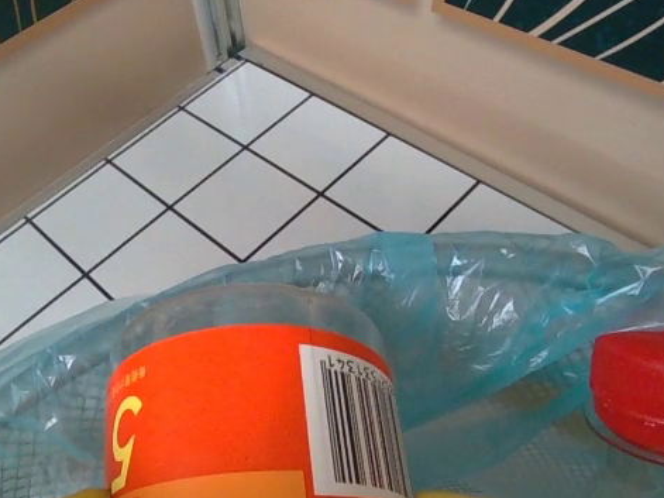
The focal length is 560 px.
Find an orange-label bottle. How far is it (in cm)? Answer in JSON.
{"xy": [257, 480], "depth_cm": 7.7}
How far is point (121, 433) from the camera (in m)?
0.089
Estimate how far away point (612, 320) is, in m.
0.114
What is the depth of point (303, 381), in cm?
8.6
